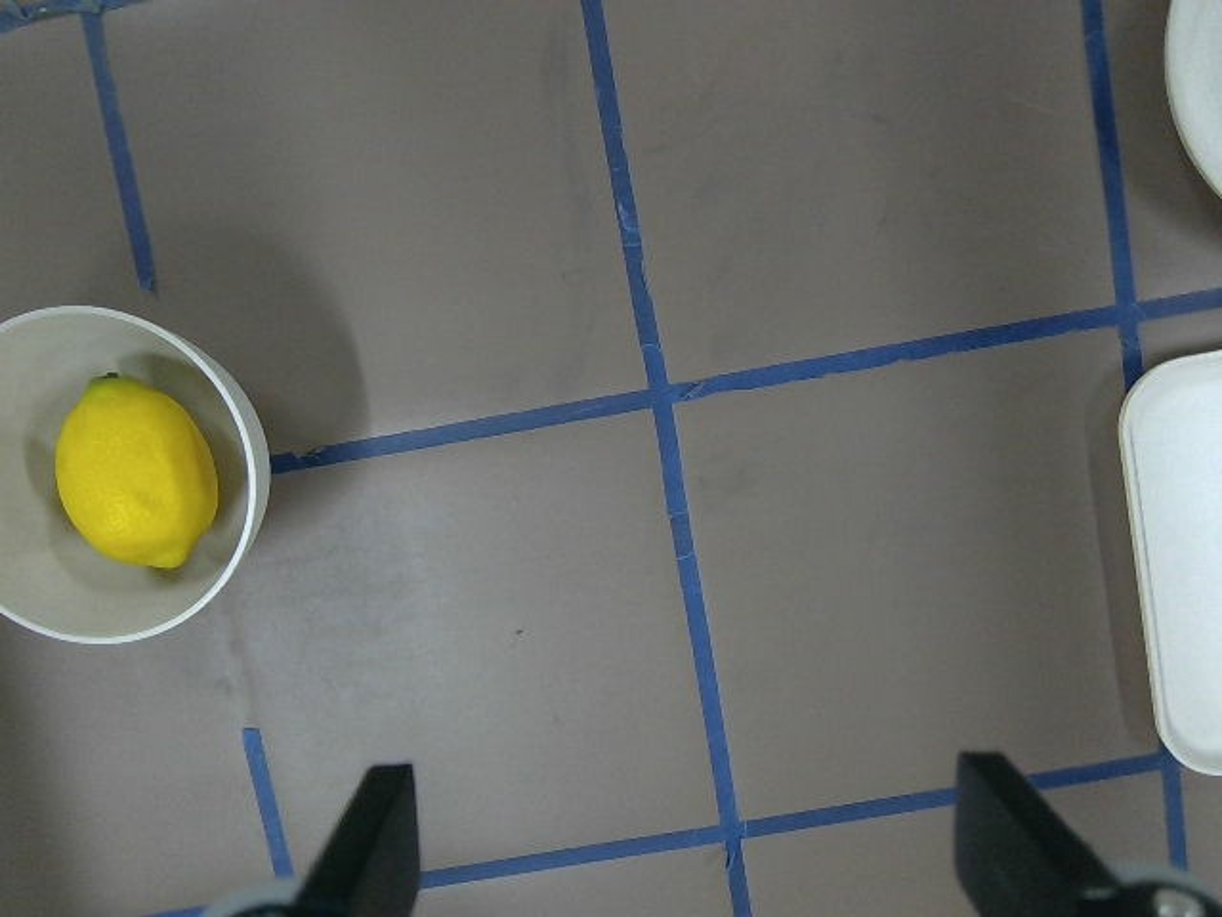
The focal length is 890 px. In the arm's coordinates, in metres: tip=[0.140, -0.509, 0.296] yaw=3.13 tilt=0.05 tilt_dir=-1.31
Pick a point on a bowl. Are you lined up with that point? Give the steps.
Bowl: at (254, 488)
Going straight down, the gripper lands at: (648, 535)
Gap right in the picture ≈ -0.174 m
Gap up in the picture ≈ 0.035 m
Picture right, in the arm's axes = (cos(yaw), sin(yaw)) = (cos(3.13), sin(3.13)) = (-1.000, 0.012)
Picture up, in the arm's axes = (-sin(yaw), cos(yaw)) = (-0.012, -1.000)
Move = gap right * picture right + gap up * picture up = -0.174 * (-1.000, 0.012) + 0.035 * (-0.012, -1.000) = (0.174, -0.037) m
New position = tip + move = (0.140, -0.509) + (0.174, -0.037) = (0.314, -0.546) m
Distance to move = sqrt(0.174^2 + (-0.037)^2) = 0.178 m
Lined up (within 0.02 m)? 0.178 >= 0.02, so no
